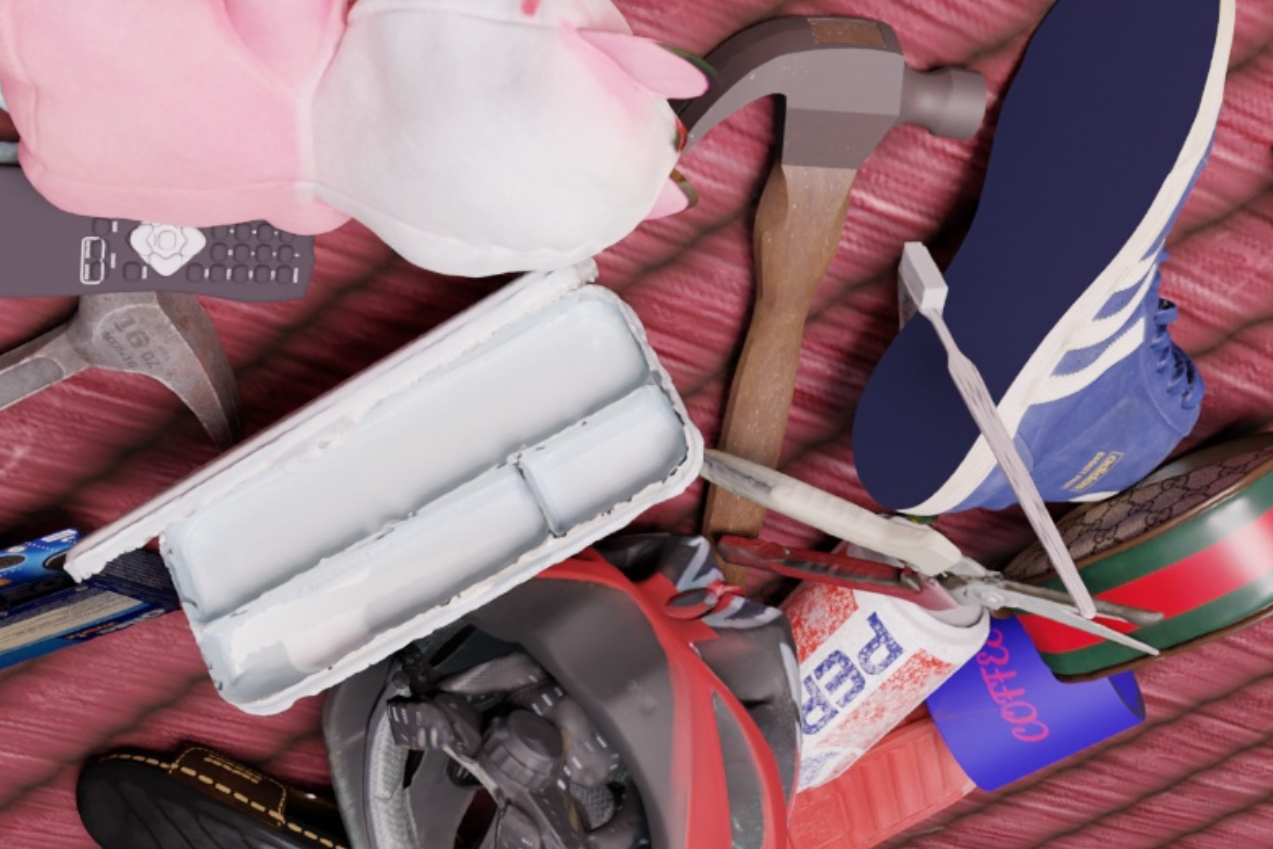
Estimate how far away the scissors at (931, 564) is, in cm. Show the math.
Edges: (702, 471), (1157, 623)
Real span across the line of sight ~ 19.2 cm
Apparent span = sqrt((1157 - 702)**2 + (623 - 471)**2) = 480 px
Focal length ~ 1500 px
Distance from the camera = focal length * real span / apparent span = 1500 * 19.2 / 480 = 60.0 cm
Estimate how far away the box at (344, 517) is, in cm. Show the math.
Edges: (71, 574), (594, 268)
Real span across the line of sight ~ 21.5 cm
Apparent span = sqrt((594 - 71)**2 + (574 - 268)**2) = 606 px
Distance from the camera = focal length * real span / apparent span = 1500 * 21.5 / 606 = 53.2 cm
